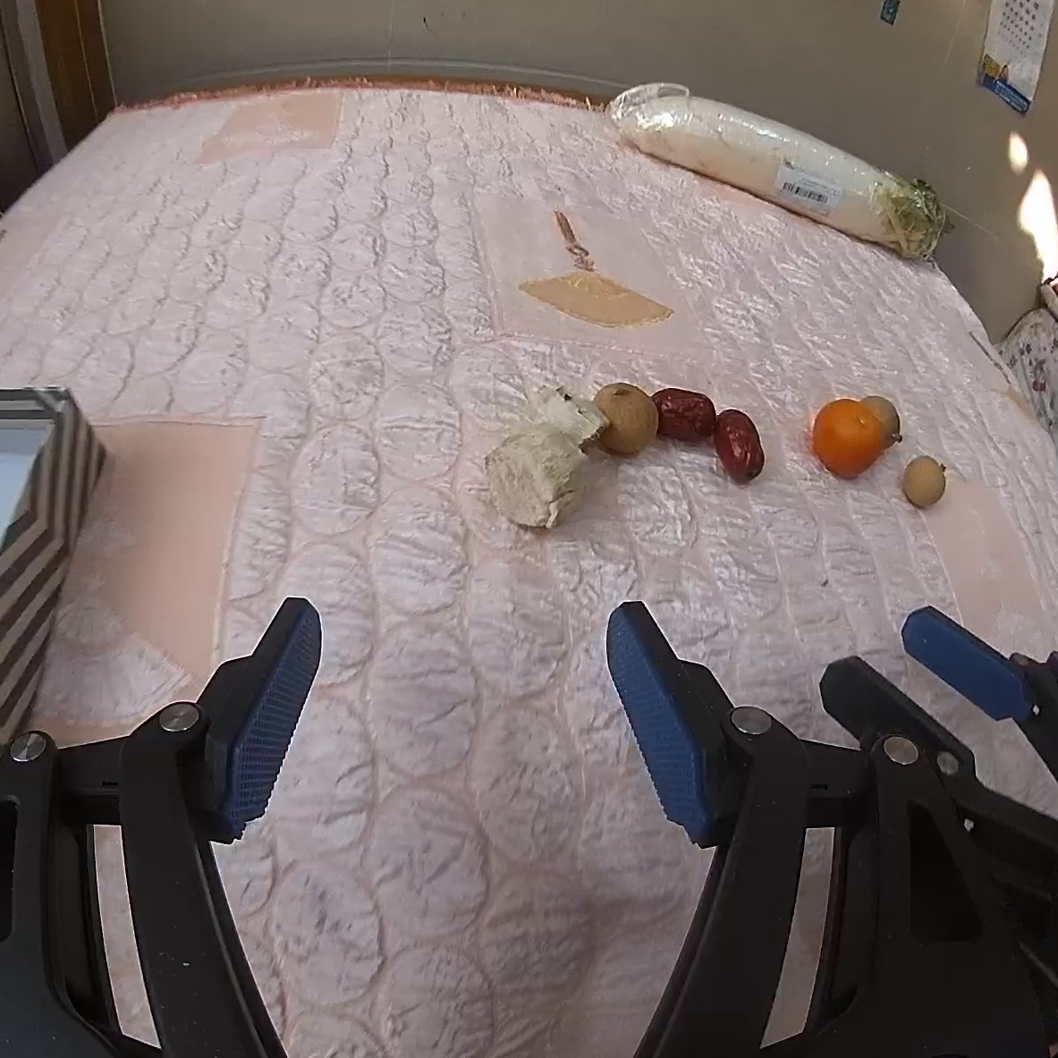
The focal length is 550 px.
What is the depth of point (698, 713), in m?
0.077
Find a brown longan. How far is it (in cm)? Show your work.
Location: (626, 419)
Endpoints: (624, 383), (630, 456)
Size in the image = √((630 − 624)² + (456 − 383)²) = 73 px
True size ≈ 2.6 cm
Distance = focal length × true size / size in the image = 550 × 2.6 / 73 = 19.6 cm
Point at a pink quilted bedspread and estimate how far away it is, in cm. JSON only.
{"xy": [380, 299], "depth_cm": 23.4}
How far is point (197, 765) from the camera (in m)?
0.067
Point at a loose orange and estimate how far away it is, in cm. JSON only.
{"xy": [847, 437], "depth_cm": 18.9}
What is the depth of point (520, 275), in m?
0.255
